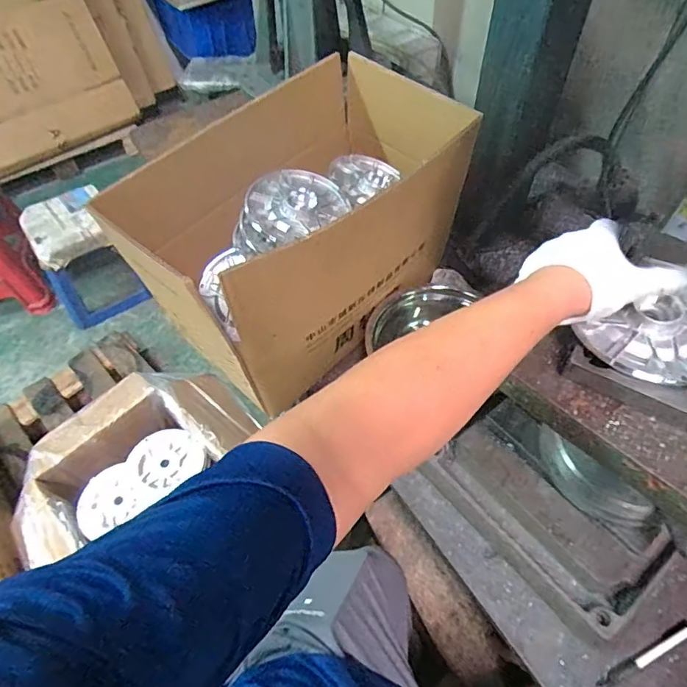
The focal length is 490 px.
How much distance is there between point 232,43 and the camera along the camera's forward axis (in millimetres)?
2115

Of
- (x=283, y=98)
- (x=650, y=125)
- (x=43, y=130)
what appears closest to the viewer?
(x=283, y=98)

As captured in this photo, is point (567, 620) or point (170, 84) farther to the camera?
point (170, 84)

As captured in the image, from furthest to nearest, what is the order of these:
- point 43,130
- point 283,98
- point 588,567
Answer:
point 43,130 > point 283,98 > point 588,567

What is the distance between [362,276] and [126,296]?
1.454m

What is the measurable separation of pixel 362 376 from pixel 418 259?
525 millimetres

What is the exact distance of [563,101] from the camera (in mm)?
1153

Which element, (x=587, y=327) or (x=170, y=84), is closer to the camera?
(x=587, y=327)

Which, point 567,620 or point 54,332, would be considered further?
point 54,332

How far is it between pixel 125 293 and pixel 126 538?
1824 millimetres

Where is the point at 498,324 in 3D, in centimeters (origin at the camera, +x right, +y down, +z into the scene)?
(11.3, -1.4, 36.0)

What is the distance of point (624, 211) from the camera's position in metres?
0.968

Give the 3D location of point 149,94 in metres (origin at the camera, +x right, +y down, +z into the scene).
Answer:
(-0.902, -1.159, 2.298)

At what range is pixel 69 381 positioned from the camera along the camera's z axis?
1478mm

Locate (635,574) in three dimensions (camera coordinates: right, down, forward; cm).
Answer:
(35.2, 27.8, 59.5)

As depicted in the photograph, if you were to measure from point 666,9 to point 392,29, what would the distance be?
29.63 inches

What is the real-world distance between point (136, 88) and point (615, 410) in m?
2.492

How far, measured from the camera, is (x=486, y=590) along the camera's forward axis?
618mm

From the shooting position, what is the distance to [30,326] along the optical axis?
70.97 inches

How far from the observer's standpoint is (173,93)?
2398mm

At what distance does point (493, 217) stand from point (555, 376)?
0.494m

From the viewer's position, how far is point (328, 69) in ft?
2.561

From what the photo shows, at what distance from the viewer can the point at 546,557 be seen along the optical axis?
60.2 cm
